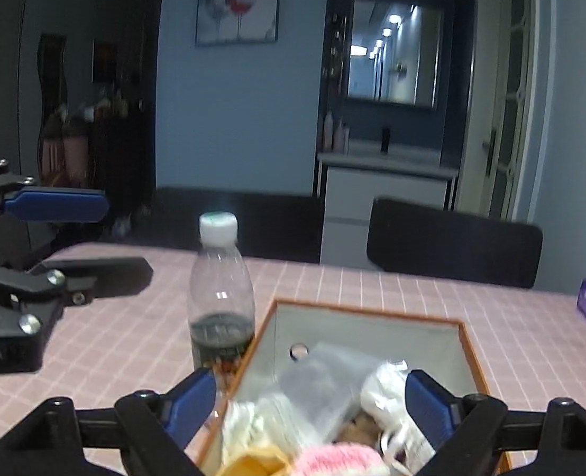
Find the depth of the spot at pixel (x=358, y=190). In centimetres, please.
218.2 centimetres from the camera.
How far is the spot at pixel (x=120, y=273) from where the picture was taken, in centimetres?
It's roughly 15.3 centimetres from the lens.
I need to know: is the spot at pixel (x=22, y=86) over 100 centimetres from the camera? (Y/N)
Y
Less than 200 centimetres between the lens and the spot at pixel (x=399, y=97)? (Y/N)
N
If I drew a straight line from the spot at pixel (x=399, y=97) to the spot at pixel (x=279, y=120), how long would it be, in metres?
Straight line: 0.924 metres.
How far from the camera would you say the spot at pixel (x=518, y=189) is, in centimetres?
It's 122.6 centimetres away.
